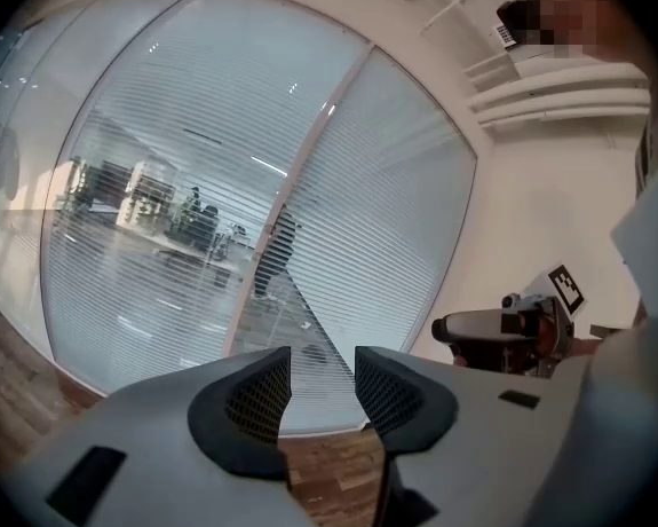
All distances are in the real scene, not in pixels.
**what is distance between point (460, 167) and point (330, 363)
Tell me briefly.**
approx 60.9 inches

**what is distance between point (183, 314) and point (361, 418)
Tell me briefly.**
approx 56.3 inches

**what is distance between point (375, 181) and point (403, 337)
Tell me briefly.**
approx 37.7 inches

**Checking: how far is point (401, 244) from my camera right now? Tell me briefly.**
Around 34.6 inches.

